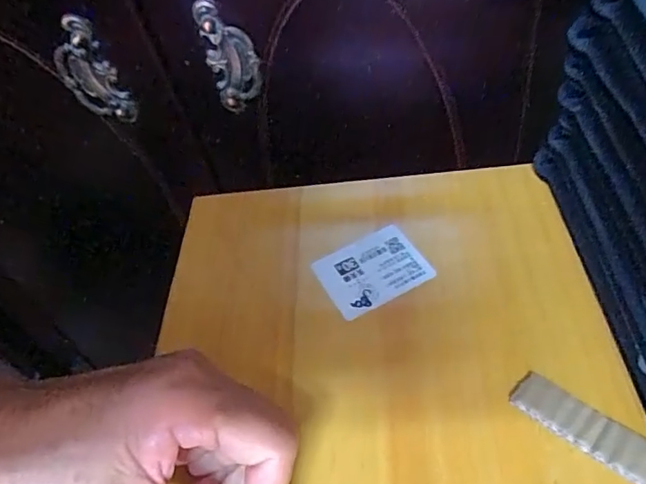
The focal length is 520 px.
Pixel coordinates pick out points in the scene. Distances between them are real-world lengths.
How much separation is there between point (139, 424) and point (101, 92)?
1.157 feet

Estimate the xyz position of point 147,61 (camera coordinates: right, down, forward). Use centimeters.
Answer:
(-13.7, -14.3, 43.6)

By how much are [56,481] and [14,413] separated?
29 millimetres

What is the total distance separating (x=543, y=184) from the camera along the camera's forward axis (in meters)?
0.32

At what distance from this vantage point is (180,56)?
433mm

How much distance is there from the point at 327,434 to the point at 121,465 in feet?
0.30

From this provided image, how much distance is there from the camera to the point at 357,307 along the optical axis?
28.6cm

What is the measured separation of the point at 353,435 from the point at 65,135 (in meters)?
0.40

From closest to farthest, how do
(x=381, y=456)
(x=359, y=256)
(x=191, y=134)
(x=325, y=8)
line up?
1. (x=381, y=456)
2. (x=359, y=256)
3. (x=325, y=8)
4. (x=191, y=134)

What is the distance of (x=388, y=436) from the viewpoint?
0.23 metres

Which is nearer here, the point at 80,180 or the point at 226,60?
the point at 226,60

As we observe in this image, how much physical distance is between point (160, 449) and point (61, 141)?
39.3cm

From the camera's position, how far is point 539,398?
0.743ft

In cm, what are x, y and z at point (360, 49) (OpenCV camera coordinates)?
(3.2, -15.8, 43.5)

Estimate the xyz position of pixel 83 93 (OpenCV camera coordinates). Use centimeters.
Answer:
(-19.5, -12.1, 45.7)

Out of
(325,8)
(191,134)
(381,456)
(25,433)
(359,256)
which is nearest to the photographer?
(25,433)

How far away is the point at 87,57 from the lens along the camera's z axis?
17.12 inches

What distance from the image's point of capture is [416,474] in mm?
218

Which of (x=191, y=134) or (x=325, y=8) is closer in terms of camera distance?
(x=325, y=8)

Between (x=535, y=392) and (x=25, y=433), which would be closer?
(x=25, y=433)

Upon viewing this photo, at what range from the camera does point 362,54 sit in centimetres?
43.8

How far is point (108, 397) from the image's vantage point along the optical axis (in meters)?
0.18

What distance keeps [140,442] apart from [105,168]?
384mm
